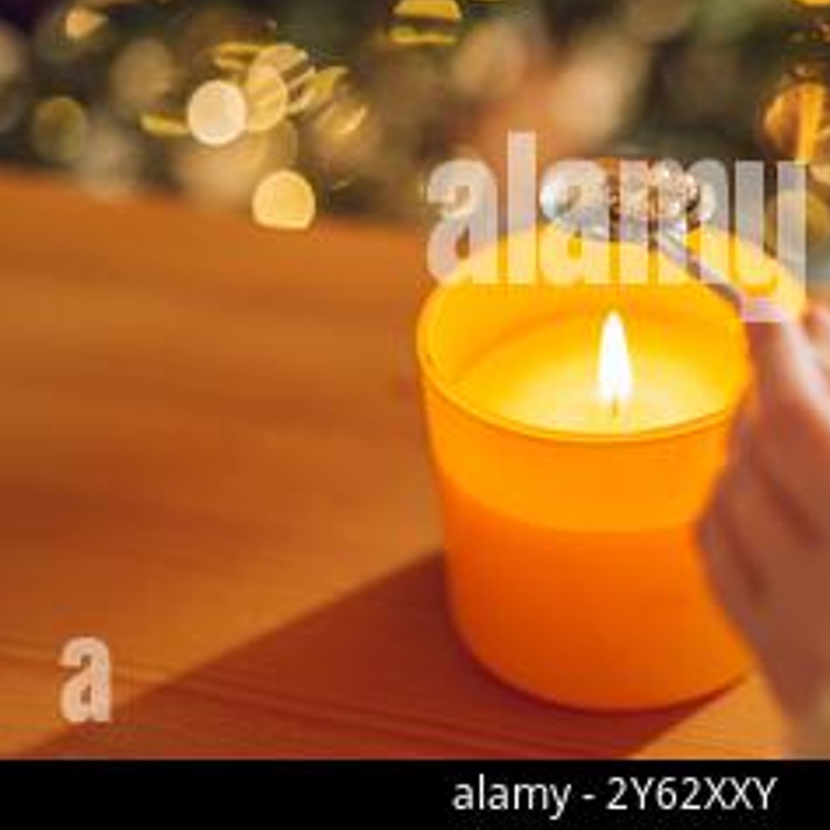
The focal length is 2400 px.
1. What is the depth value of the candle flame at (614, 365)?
About 0.509 m from the camera.
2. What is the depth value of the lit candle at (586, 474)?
About 0.478 m from the camera.
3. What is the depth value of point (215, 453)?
About 0.594 m from the camera.
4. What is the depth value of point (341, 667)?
About 0.530 m from the camera.
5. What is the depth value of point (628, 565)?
About 0.491 m from the camera.
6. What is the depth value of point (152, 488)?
About 0.581 m from the camera.
